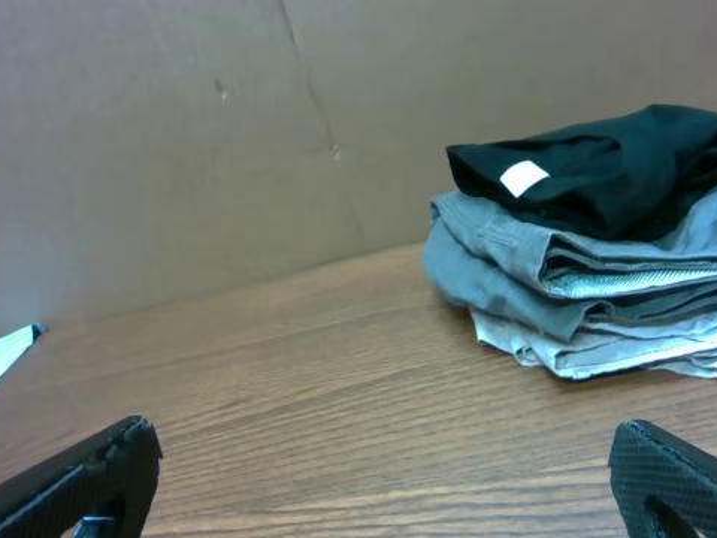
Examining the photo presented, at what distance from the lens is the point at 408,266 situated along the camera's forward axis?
583 millimetres

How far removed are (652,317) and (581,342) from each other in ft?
0.157

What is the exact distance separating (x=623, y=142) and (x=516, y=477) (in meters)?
0.265

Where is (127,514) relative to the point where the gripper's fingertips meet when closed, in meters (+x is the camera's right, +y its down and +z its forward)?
(-0.045, 0.009, -0.008)

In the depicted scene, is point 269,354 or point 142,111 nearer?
point 269,354

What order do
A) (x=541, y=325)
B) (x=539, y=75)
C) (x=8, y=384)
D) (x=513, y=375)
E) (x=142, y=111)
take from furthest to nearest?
(x=8, y=384) → (x=142, y=111) → (x=539, y=75) → (x=513, y=375) → (x=541, y=325)

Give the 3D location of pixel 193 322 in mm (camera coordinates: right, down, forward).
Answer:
(-211, 68, 632)

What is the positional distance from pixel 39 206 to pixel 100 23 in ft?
0.858

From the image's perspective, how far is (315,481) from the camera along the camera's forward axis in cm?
33.5

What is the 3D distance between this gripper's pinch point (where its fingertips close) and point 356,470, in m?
0.260

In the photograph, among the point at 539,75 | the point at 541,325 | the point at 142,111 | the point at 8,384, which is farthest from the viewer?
the point at 8,384

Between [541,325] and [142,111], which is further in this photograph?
[142,111]

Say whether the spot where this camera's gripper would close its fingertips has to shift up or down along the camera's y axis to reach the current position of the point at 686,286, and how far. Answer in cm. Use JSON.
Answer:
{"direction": "up", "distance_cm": 2.4}

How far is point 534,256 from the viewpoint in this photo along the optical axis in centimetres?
30.5

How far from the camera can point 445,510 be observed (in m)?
0.283

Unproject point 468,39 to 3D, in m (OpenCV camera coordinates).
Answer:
(0.121, -0.252, 0.524)

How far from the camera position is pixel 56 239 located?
0.680 meters

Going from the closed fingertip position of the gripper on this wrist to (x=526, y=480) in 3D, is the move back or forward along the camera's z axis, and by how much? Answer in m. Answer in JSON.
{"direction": "forward", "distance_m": 0.189}

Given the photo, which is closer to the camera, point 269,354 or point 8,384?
point 269,354

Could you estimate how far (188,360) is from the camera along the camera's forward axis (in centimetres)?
54.2

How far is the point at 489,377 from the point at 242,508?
0.658 ft

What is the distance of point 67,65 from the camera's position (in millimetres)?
564

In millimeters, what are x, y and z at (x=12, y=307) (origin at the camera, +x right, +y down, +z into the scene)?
(-515, 57, 744)

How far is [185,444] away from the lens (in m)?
0.414

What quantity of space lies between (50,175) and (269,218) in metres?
0.282

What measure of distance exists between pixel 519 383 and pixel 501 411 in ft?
0.099

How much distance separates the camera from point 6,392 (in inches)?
24.14
